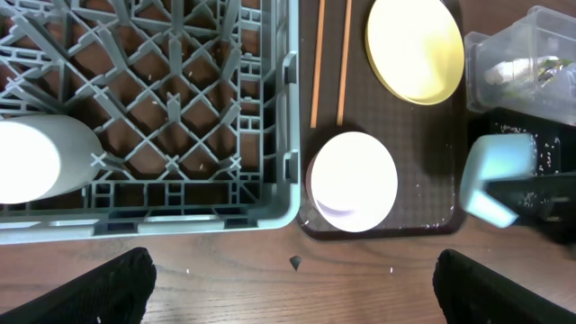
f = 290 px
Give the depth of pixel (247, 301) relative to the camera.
That's 34.6 cm.
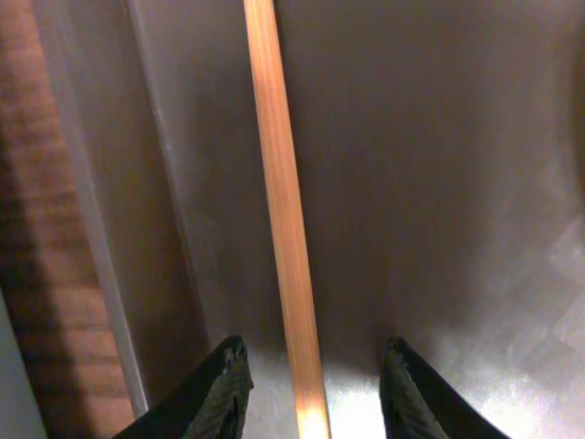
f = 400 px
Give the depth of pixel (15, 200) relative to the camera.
That's 10.3 cm.
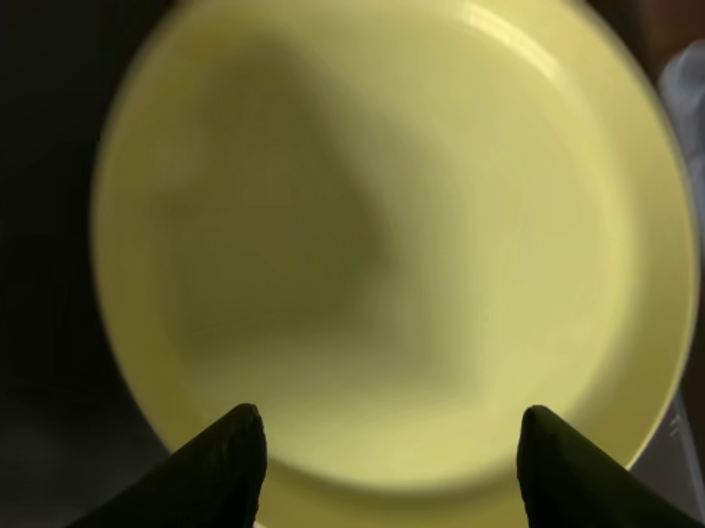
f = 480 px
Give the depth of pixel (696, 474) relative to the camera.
That's 17.2 cm.
